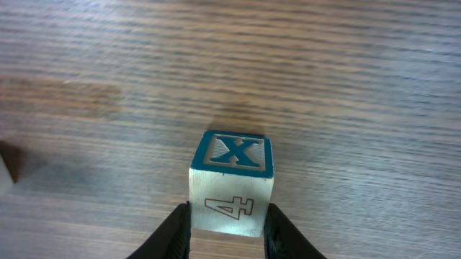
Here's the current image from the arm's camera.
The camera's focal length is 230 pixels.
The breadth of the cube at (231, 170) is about 3 centimetres.
